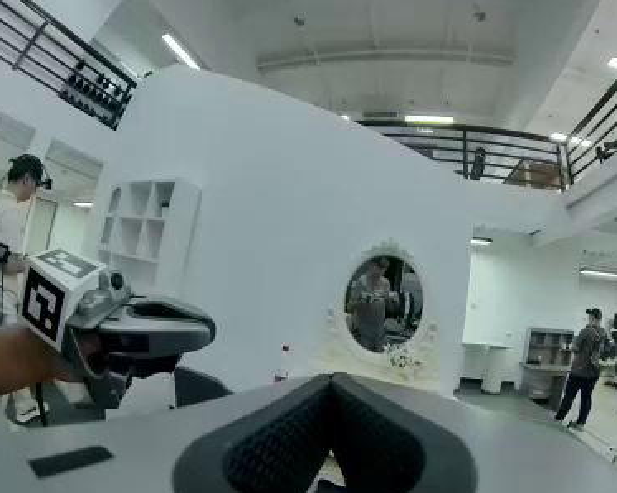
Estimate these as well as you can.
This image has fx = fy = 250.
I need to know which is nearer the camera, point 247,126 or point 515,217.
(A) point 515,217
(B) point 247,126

B

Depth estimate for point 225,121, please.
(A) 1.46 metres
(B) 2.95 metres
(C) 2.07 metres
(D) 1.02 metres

C

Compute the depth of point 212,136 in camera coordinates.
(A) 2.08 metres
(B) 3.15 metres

A

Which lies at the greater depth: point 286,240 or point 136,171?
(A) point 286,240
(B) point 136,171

B

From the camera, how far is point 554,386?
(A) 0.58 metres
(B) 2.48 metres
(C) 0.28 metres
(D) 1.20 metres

B

